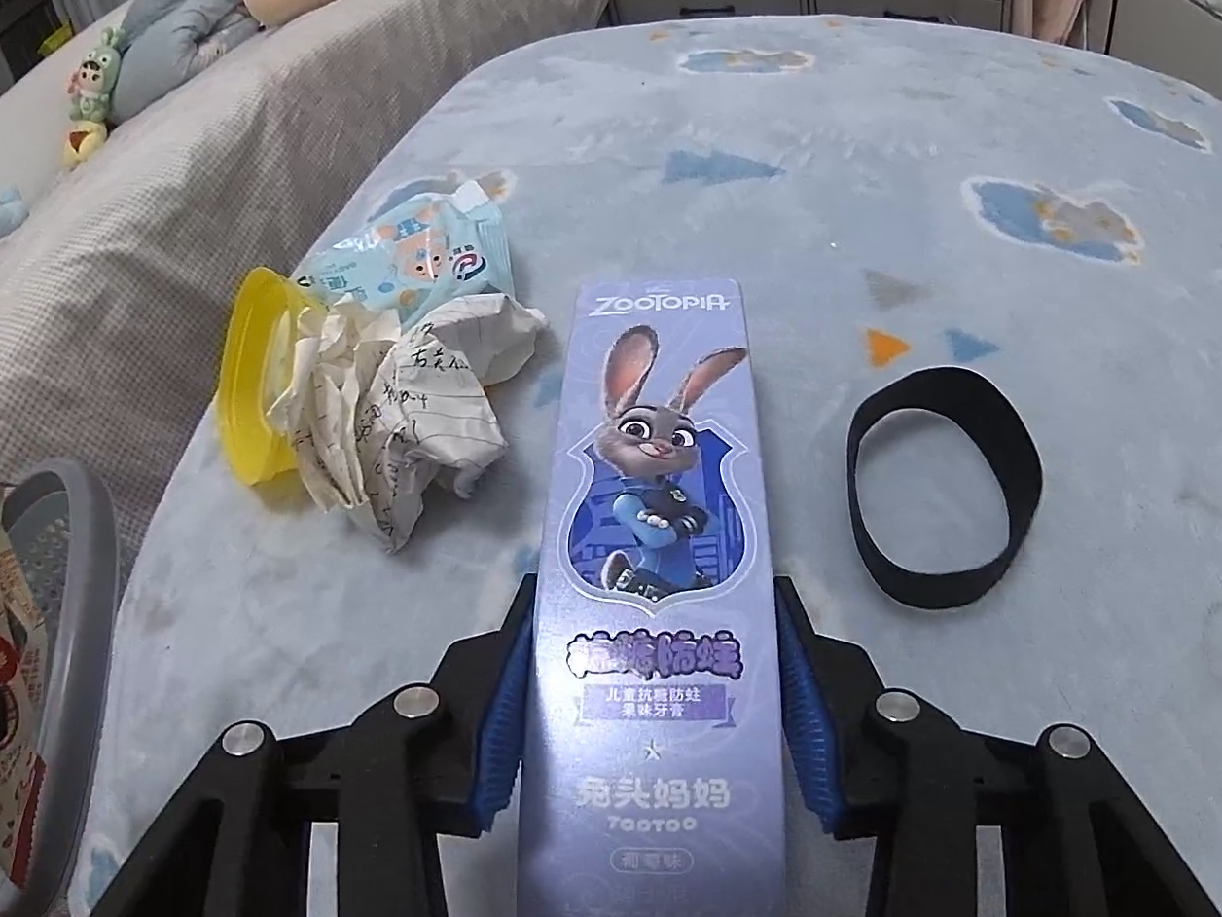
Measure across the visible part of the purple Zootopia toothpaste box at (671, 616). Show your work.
True size ≈ 4.3 cm
Opposite edges: (535, 614), (774, 619)
Size in the image = sqrt((774 - 535)^2 + (619 - 614)^2) = 239 px
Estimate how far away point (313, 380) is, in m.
0.142
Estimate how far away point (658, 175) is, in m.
0.251
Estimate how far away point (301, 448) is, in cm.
14.7
